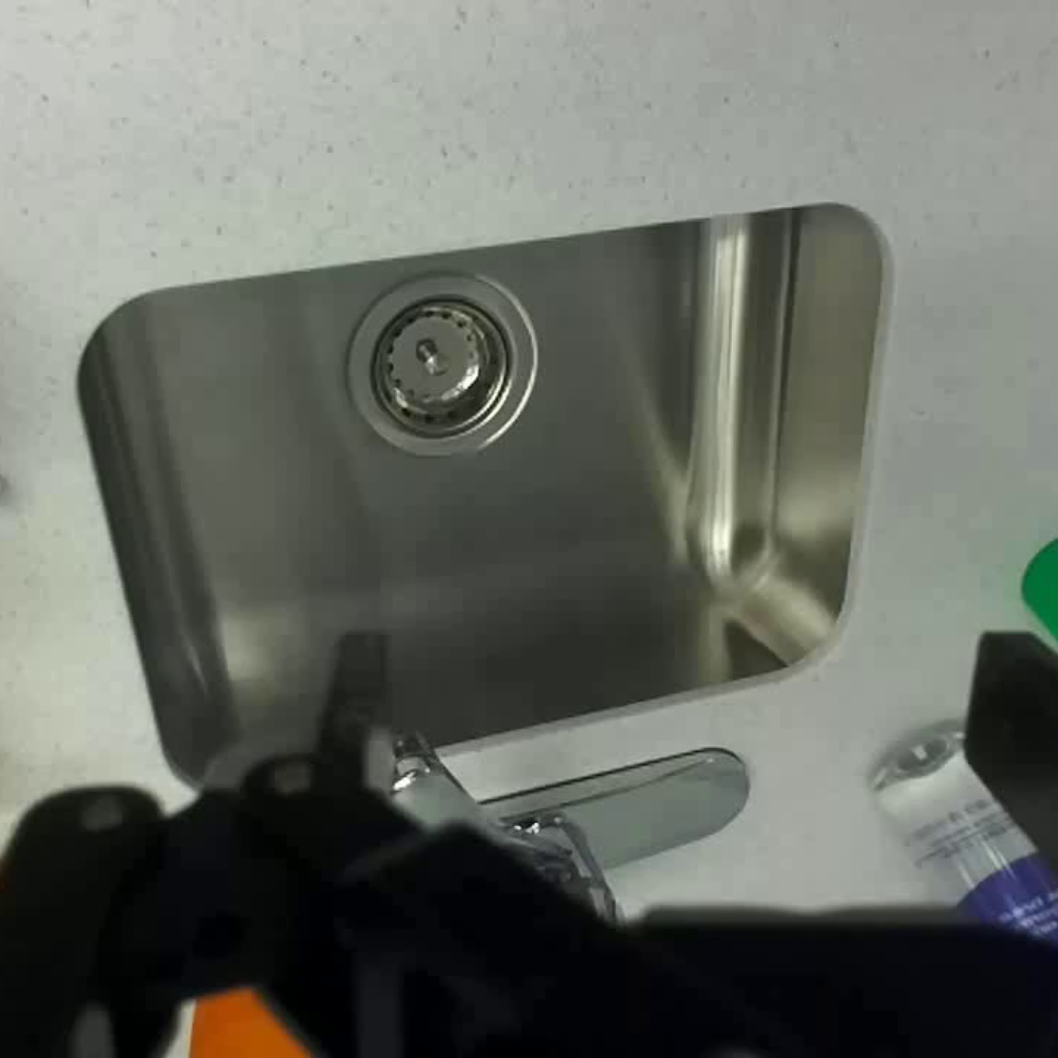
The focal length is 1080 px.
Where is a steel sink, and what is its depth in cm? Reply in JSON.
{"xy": [463, 531], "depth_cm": 56.4}
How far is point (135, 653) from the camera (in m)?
0.49
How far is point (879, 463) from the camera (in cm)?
55.5
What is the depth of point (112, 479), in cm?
46.6
